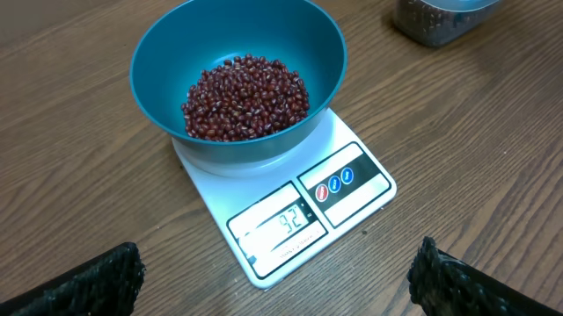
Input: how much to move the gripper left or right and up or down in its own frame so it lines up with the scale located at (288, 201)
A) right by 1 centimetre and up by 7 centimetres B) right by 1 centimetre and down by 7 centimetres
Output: B)
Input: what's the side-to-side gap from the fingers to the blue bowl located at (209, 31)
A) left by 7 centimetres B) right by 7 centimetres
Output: A)
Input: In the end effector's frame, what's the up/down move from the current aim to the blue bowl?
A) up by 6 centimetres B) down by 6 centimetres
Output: A)
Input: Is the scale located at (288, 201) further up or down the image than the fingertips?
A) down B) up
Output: B)
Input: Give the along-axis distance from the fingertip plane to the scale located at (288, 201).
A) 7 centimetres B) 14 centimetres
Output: B)
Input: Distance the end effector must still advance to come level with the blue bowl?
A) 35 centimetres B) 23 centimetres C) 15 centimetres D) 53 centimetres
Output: B)
